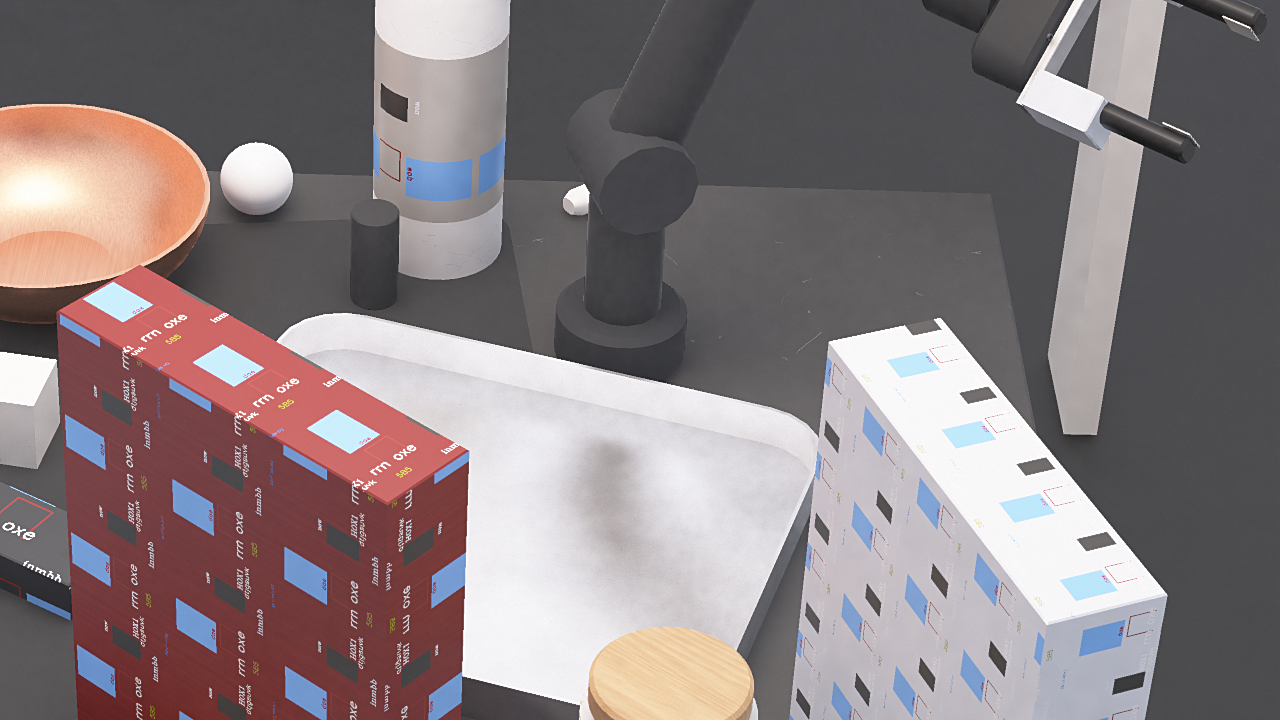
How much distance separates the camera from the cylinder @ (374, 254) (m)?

2.04 m

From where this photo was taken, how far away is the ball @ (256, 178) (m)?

2.10 m

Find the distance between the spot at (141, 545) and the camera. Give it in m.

1.62 m

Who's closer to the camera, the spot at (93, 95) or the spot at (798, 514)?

the spot at (798, 514)

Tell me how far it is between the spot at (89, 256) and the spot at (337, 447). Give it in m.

0.60 m

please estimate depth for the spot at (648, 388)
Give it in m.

1.98 m

